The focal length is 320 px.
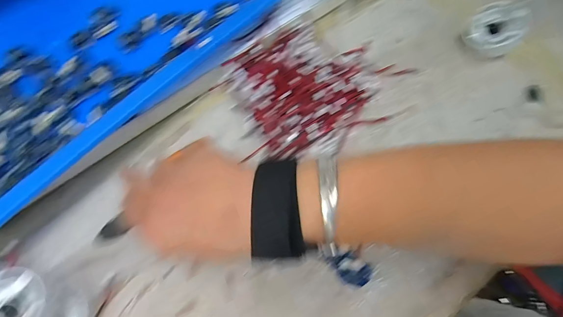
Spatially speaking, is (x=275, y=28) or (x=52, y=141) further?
(x=275, y=28)

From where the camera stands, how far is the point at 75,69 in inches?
13.08

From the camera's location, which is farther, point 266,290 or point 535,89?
point 535,89

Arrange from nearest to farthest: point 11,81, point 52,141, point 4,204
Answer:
point 4,204 → point 52,141 → point 11,81

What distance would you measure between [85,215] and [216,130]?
15.2 cm

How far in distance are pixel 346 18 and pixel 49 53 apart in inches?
13.57

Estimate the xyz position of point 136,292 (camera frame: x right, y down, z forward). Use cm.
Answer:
(-13.0, 11.9, 28.2)

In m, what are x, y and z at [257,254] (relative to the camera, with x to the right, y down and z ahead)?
(-0.013, 0.051, 0.169)

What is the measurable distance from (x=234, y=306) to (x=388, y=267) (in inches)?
5.49

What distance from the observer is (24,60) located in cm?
34.3

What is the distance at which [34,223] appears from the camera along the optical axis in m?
0.296

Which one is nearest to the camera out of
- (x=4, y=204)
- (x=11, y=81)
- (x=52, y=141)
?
(x=4, y=204)

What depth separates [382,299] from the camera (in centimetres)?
27.4

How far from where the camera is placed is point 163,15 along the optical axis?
366 mm

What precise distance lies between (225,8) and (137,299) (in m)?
0.314

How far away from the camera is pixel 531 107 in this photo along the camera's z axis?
0.340 meters

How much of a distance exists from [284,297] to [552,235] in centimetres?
19.3

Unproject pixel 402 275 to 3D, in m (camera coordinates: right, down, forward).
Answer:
(0.106, 0.103, 0.278)

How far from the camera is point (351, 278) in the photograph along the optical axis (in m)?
0.280

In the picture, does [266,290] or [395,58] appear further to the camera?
[395,58]

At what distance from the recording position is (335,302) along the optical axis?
275mm

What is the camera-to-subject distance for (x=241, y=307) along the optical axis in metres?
0.275

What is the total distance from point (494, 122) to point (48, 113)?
46.5cm
